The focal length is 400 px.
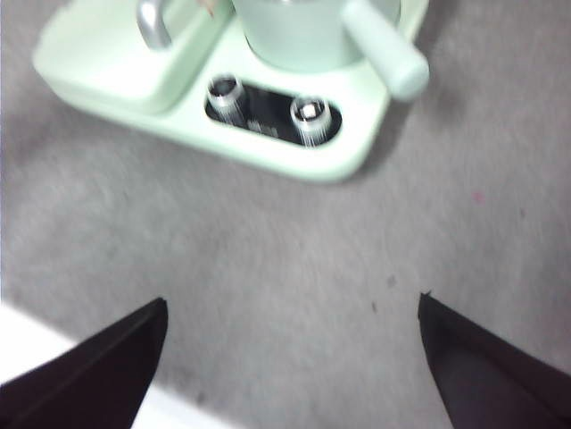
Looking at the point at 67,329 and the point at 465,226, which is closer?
the point at 465,226

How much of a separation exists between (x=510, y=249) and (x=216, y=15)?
0.350m

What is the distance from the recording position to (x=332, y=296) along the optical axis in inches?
13.61

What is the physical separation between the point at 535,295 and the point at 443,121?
17.7 centimetres

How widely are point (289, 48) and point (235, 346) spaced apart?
0.854 feet

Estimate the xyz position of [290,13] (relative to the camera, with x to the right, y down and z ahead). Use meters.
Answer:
(-0.002, -0.155, 0.315)

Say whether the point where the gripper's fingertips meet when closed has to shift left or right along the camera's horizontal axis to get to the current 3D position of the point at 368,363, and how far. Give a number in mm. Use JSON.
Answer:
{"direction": "right", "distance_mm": 59}

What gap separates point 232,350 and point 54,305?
0.614 ft

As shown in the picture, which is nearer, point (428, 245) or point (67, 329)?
point (428, 245)

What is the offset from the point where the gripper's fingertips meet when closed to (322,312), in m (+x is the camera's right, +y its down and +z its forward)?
(0.024, 0.055, 0.218)

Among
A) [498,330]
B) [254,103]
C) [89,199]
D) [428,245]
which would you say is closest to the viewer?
[498,330]

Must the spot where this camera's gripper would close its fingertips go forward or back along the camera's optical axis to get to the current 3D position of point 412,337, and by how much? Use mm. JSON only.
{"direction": "forward", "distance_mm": 198}

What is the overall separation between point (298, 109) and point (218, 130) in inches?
3.13

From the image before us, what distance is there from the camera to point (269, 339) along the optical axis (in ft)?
1.117

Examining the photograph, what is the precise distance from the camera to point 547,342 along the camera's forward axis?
11.90 inches

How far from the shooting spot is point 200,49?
0.395 m

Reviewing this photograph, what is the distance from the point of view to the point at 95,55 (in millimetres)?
389

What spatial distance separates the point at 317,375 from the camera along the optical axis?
32.2cm

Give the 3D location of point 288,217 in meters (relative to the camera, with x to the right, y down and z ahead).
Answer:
(-0.004, 0.004, 0.383)

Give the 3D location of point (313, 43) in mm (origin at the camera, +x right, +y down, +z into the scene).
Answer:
(17, -142, 338)

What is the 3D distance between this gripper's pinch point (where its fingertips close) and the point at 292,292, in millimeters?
233

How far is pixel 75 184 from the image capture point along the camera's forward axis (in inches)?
17.56

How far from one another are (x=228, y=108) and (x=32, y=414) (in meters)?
0.323

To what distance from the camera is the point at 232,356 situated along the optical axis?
34.1 centimetres

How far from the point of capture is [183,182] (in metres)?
0.421

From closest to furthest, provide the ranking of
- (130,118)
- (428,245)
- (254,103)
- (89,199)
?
1. (428,245)
2. (254,103)
3. (130,118)
4. (89,199)

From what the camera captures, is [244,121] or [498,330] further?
[244,121]
